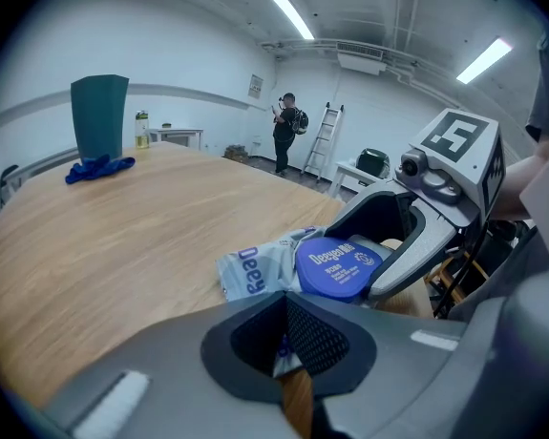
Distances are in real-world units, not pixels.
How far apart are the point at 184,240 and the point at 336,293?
6.30 inches

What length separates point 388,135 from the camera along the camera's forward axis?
230.3 cm

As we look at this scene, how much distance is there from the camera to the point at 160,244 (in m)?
0.132

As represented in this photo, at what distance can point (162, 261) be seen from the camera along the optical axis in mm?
117

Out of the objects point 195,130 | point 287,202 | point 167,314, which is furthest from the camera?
point 195,130

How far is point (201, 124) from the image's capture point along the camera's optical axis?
7.996 ft

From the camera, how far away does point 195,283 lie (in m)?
0.108

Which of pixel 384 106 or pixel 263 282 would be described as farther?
pixel 384 106

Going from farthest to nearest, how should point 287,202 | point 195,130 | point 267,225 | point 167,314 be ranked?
point 195,130, point 287,202, point 267,225, point 167,314

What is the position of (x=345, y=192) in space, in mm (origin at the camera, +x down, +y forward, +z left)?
(-628, 3039, -1605)

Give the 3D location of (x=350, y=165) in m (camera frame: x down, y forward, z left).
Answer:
(-0.569, 1.339, -0.792)

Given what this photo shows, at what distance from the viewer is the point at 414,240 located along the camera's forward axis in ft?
0.275

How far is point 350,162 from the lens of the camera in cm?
143.6

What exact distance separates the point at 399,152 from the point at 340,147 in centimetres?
132.8

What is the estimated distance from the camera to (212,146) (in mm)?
2899

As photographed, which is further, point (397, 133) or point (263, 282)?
point (397, 133)

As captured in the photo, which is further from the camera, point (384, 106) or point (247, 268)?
point (384, 106)

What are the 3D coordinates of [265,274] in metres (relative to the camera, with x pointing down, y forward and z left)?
(0.042, 0.107, 0.007)

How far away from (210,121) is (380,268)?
3.519 meters

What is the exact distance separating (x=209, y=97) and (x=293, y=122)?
5.787ft

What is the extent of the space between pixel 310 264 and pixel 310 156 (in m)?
3.649

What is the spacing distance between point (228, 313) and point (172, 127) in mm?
3129

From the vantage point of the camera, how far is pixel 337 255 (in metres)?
0.132
